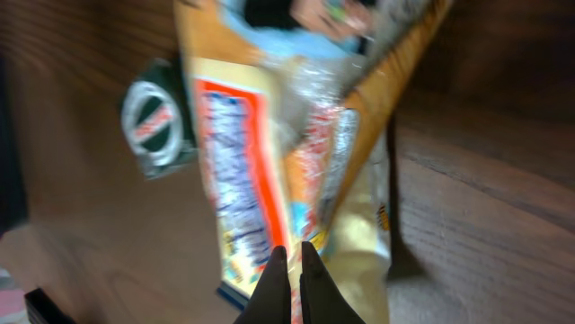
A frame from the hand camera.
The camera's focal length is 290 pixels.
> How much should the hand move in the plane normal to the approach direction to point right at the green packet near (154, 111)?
left by 3.3 inches / up by 0.9 inches
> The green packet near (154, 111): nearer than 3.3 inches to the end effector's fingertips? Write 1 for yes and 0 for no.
0
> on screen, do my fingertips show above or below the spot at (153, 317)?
above
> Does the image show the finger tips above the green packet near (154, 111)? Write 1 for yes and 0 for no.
0
